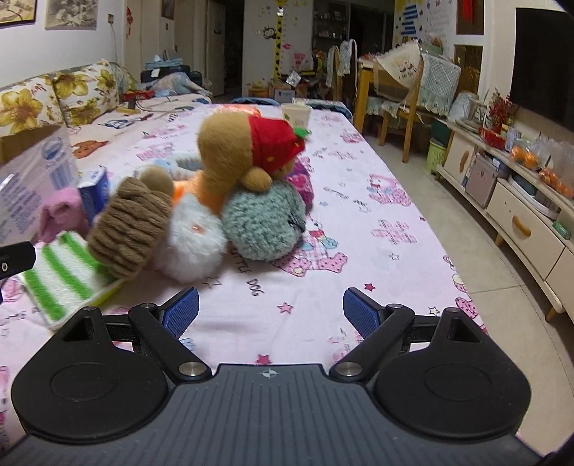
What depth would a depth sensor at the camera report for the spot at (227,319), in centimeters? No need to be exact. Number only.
18
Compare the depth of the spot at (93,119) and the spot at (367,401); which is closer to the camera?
spot at (367,401)
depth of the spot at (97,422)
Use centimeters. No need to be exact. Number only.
3
